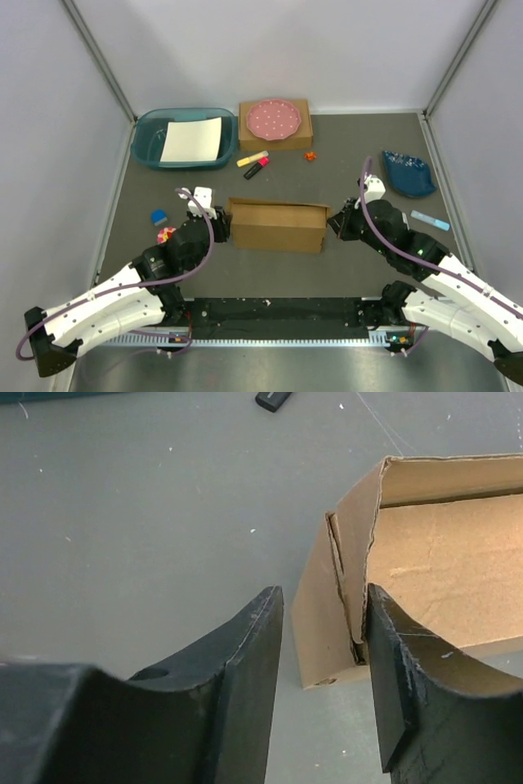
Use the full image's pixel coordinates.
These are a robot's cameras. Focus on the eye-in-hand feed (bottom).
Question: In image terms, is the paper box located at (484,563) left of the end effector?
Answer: nope

